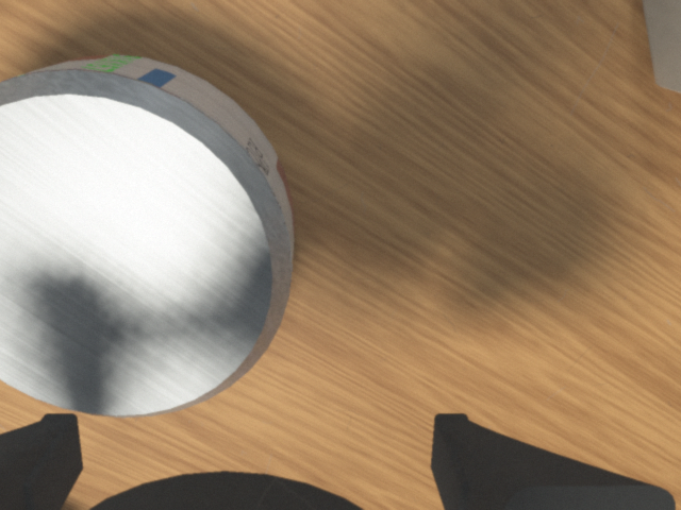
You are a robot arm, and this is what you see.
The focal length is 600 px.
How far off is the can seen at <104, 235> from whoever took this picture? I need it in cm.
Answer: About 12.5 cm.
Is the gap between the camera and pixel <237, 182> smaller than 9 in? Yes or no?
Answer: Yes.
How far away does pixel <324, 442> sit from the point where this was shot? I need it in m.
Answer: About 0.196 m.
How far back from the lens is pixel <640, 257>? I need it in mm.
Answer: About 172 mm.
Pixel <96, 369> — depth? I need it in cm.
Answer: About 13.9 cm.
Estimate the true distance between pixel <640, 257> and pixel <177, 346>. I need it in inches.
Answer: About 5.0 in.
